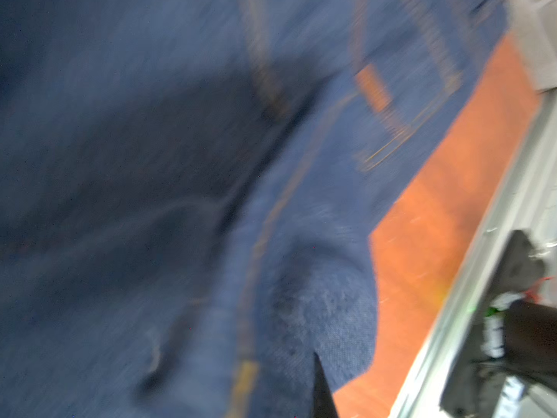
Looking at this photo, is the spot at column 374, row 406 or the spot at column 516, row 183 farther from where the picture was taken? the spot at column 516, row 183
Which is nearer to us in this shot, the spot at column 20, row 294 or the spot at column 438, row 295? the spot at column 20, row 294
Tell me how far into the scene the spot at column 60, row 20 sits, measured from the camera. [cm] 12.6 cm
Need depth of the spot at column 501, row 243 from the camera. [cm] 25.9 cm
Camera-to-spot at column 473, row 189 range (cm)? 24.7 cm
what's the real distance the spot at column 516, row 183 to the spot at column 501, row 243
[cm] 7.2 cm
